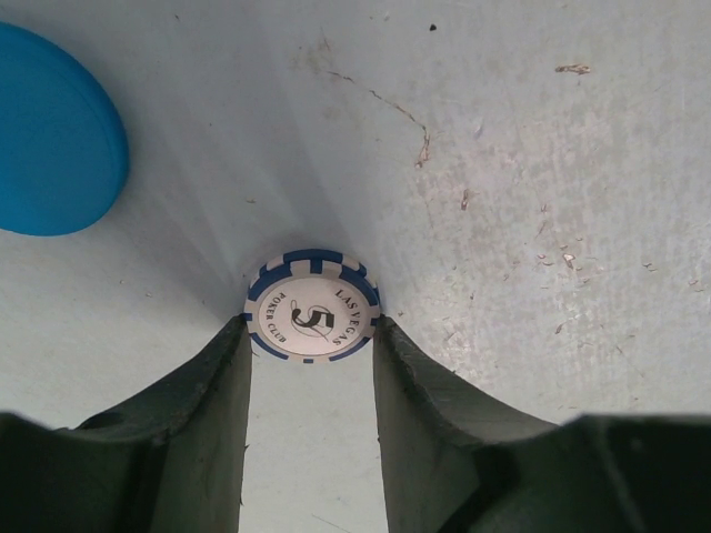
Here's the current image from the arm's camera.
the blue-striped white poker chip at pixel x=313, y=297 - width ... 39 mm
distance from camera to the plain blue disc at pixel x=2, y=117 ... 105 mm
